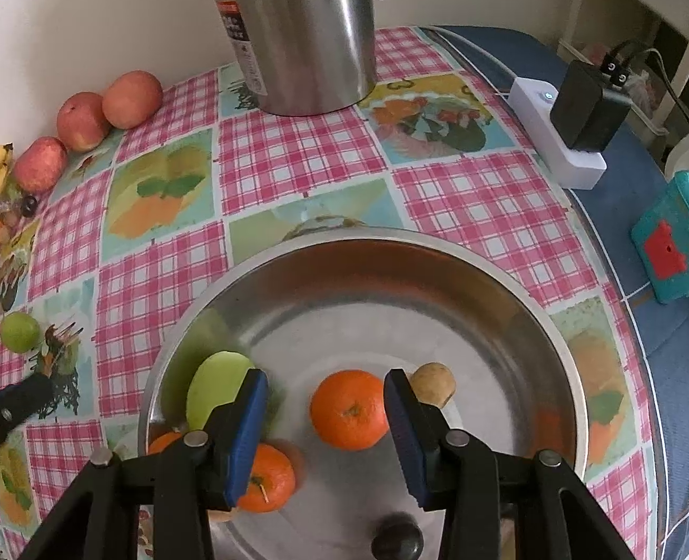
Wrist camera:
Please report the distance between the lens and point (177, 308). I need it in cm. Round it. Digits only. 19
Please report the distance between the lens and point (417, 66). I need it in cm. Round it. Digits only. 28
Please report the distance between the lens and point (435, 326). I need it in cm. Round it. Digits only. 17
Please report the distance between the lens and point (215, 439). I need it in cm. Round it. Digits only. 7
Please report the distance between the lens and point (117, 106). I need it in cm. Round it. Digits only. 25
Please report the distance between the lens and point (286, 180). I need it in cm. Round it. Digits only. 22
